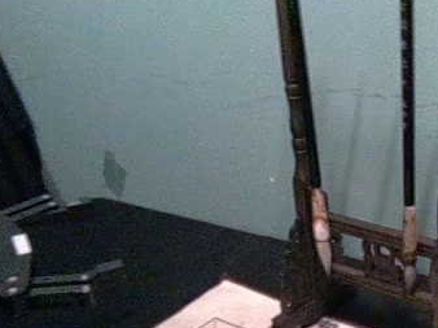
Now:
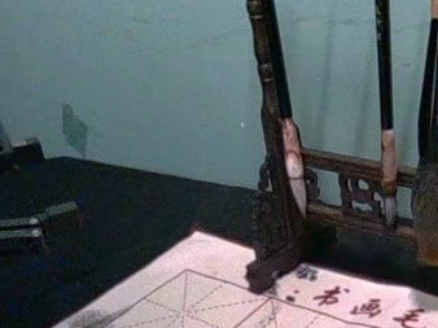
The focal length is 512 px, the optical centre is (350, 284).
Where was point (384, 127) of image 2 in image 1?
[406, 203]
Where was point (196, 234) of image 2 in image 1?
[225, 282]
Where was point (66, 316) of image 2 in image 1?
out of view
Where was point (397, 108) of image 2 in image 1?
[419, 179]
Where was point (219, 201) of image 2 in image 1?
[247, 250]
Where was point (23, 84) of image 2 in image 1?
[71, 132]
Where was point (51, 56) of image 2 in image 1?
[98, 108]
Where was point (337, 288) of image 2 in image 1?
out of view
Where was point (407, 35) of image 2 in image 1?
[430, 111]
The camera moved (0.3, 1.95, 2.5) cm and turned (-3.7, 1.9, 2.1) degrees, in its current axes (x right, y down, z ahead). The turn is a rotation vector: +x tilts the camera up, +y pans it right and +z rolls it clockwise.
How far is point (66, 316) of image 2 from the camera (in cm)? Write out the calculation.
Match in image 1: out of view, so can't triangulate
Estimated depth ≈ 42.0 cm
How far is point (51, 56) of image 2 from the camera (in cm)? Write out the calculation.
Match in image 1: (98, 108)
Lens distortion: too large to triangulate
Estimated depth ≈ 67.2 cm
